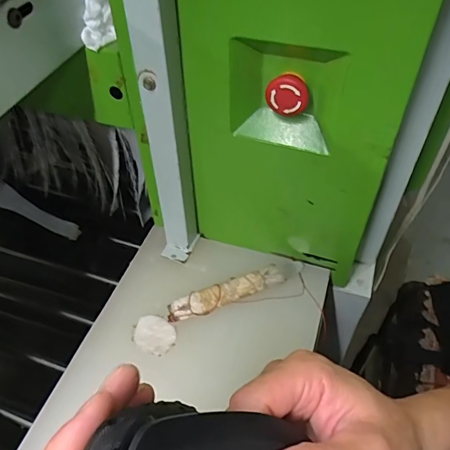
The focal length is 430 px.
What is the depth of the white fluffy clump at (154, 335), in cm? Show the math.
Edges: (132, 335), (176, 335)
Actual size ≈ 4.8 cm
Size in pixels = 176 − 132 = 44 px
Distance from the camera = focal length × actual size ÷ size in pixels = 430 × 4.8 ÷ 44 = 46.9 cm
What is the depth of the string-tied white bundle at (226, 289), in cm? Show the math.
Edges: (168, 315), (283, 272)
Actual size ≈ 14.1 cm
Size in pixels = √((283 − 168)² + (315 − 272)²) = 123 px
Distance from the camera = focal length × actual size ÷ size in pixels = 430 × 14.1 ÷ 123 = 49.3 cm
